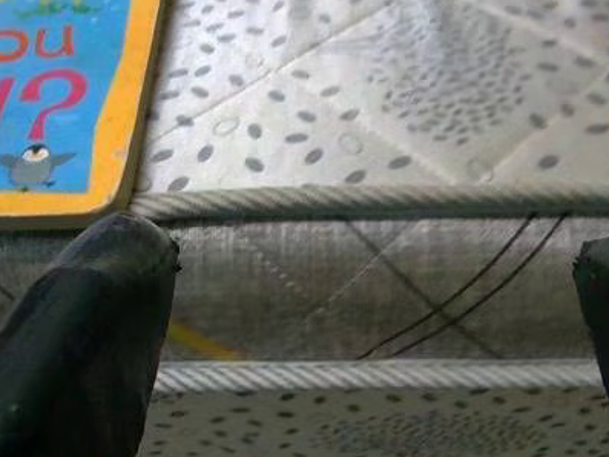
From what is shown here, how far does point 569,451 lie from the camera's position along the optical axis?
0.301 metres

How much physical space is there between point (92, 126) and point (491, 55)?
16.3 centimetres

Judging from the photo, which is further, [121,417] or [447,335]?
[447,335]

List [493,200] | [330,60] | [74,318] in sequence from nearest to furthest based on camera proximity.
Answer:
[74,318], [493,200], [330,60]

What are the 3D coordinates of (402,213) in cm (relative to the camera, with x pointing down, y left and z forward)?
(-0.5, -3.4, 21.3)

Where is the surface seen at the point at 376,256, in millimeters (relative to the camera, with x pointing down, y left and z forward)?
(10, -25, 213)

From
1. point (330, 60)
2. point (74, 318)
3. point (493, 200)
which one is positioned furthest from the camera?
point (330, 60)

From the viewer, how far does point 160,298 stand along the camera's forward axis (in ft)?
0.304

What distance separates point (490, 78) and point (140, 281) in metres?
0.207

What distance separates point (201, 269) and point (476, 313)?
0.319 ft

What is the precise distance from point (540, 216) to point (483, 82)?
6.8 cm

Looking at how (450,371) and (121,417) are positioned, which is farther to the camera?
(450,371)

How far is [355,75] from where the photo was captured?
0.256 meters

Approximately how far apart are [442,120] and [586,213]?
6.3cm

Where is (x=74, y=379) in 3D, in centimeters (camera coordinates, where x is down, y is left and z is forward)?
(1.5, 2.3, 6.4)

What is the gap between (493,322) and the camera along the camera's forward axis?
0.221 metres

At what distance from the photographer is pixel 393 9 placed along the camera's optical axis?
0.938 ft

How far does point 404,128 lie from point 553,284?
0.078 metres

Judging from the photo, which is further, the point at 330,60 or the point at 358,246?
the point at 330,60

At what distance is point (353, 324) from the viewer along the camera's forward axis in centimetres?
22.5

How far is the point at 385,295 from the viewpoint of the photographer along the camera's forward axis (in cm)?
21.8

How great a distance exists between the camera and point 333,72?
0.848ft

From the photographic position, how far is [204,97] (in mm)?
252
